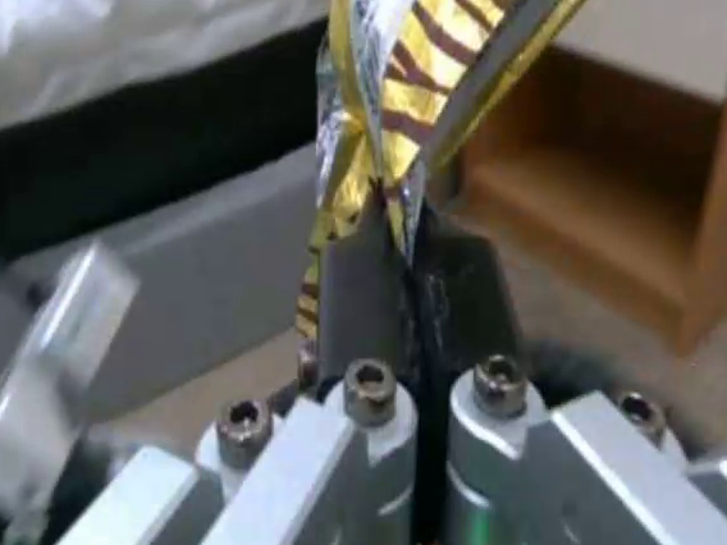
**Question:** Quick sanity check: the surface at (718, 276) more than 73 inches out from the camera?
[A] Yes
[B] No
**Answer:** B

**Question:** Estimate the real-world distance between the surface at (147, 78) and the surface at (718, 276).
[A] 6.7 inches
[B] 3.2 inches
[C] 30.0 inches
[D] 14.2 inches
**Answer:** C

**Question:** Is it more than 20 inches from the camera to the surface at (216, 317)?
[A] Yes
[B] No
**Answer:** A

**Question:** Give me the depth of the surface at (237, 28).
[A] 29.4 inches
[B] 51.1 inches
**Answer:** A

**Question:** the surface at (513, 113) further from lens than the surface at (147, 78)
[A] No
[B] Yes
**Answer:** B

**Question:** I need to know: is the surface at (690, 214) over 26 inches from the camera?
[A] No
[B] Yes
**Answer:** B

